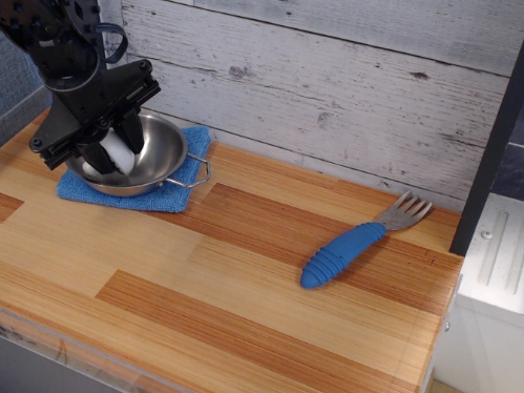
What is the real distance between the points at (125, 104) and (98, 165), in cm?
5.1
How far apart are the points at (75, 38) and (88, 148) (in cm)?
9.6
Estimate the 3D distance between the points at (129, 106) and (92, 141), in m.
0.036
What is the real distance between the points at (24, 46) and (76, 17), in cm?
4.8
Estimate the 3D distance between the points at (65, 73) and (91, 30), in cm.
3.1
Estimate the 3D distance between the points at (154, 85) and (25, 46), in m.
0.107
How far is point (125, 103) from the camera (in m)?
0.460
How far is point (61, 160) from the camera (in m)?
0.461
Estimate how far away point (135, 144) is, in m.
0.491
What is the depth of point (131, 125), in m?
0.469
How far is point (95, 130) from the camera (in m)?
0.462
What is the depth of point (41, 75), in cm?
40.4
